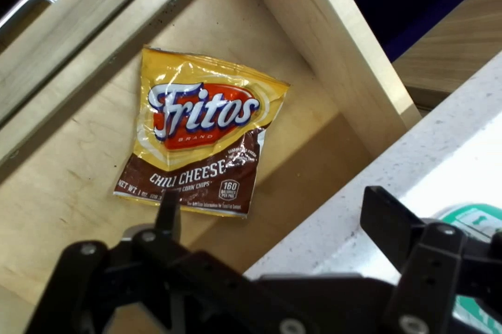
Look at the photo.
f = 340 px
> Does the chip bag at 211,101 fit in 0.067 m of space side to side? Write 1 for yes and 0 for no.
0
